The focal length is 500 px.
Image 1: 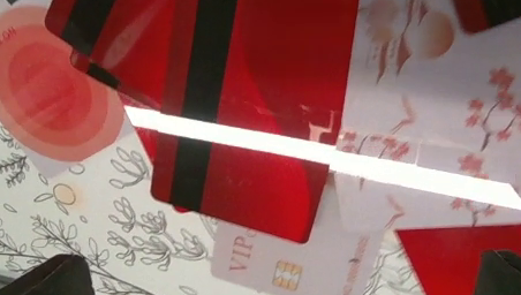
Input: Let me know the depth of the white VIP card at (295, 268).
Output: Around 175 mm.
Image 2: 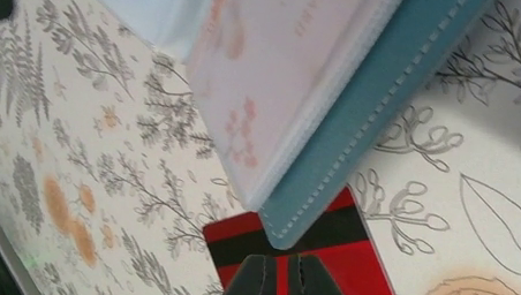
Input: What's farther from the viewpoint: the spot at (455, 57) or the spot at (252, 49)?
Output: The spot at (252, 49).
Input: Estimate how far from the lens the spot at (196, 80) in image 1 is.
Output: Around 148 mm.
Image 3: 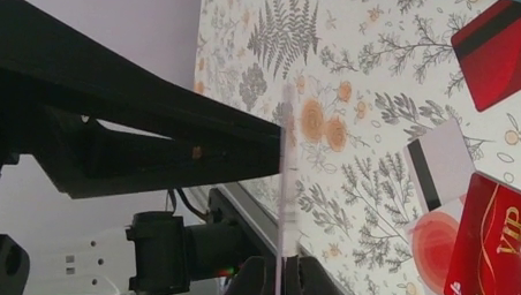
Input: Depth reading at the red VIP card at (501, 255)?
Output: Around 282 mm.
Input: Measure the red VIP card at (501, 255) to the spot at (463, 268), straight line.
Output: Around 30 mm.
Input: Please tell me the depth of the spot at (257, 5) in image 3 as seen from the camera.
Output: Around 564 mm.
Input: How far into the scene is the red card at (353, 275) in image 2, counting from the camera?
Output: Around 150 mm.
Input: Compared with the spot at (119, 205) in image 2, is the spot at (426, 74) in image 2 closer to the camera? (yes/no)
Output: Yes.
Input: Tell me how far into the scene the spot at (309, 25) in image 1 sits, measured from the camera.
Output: Around 132 mm.
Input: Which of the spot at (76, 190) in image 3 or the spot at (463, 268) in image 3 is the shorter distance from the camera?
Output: The spot at (76, 190) in image 3.
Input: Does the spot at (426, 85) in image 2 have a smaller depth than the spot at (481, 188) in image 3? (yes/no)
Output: Yes.
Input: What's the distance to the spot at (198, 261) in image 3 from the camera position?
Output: Around 561 mm.
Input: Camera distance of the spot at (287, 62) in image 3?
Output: Around 504 mm.
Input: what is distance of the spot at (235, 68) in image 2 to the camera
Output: Around 142 mm.
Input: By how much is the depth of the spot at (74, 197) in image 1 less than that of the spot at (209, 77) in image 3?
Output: 523 mm.
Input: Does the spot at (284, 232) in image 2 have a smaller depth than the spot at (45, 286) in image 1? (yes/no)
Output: No.
